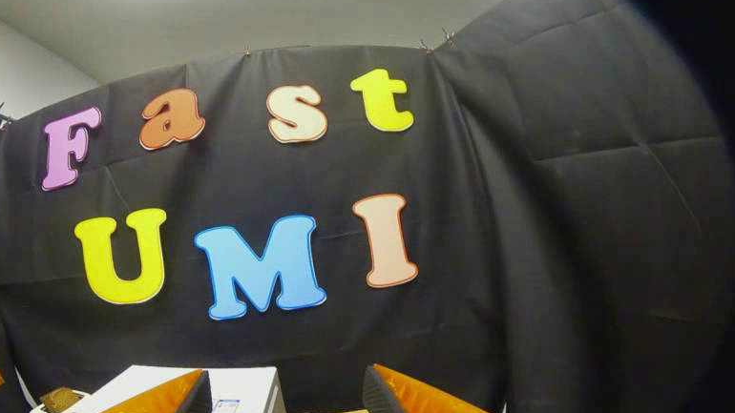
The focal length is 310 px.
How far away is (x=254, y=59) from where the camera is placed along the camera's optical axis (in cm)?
93.7

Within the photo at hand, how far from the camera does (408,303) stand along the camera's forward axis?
0.848 meters

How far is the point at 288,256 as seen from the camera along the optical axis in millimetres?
797

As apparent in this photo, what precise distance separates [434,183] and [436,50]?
645 mm

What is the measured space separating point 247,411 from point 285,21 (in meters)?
2.724

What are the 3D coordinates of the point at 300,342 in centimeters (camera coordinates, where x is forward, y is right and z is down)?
(75.2, -17.1, 42.8)

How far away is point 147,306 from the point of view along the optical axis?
658 mm

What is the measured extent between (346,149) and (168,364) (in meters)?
0.922

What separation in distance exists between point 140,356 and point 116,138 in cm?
81.5

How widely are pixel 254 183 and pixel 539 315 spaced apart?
2.915 ft

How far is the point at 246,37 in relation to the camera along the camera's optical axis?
2097 mm

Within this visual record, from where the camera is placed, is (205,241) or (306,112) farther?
(306,112)

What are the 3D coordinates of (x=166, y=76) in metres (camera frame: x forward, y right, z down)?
(0.829, -0.660, -0.567)

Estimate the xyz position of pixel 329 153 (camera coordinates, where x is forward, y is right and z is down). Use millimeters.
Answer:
(898, -106, -182)

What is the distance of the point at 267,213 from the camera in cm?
81.1

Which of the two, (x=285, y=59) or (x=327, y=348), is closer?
(x=327, y=348)

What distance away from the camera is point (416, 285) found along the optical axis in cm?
86.5

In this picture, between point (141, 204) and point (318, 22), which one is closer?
point (141, 204)

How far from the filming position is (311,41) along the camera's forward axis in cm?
235.1

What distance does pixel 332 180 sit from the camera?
879 millimetres

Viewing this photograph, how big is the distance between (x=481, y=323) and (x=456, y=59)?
101.1cm
